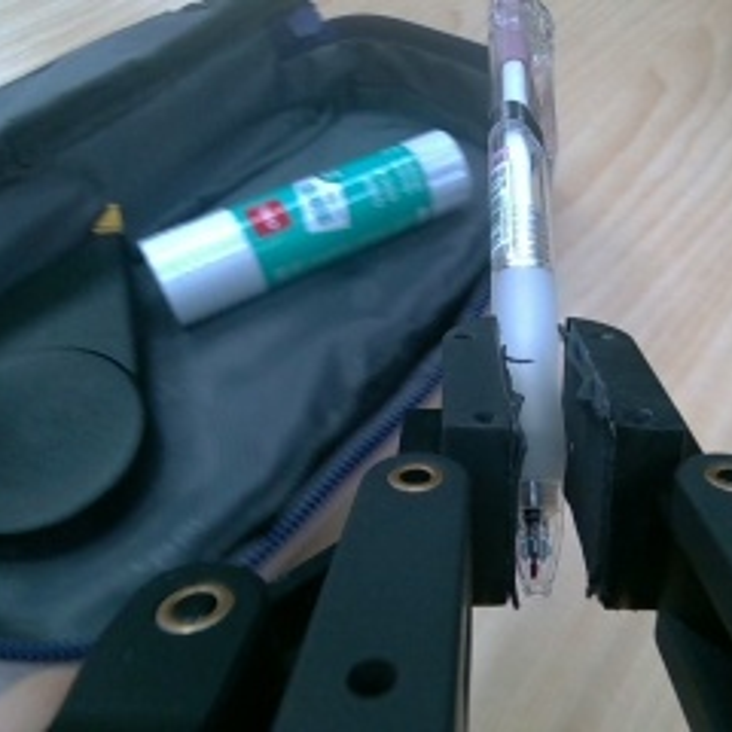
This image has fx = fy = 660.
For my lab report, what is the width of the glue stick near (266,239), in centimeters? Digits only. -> 2.3
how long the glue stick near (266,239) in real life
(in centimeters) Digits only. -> 9.5
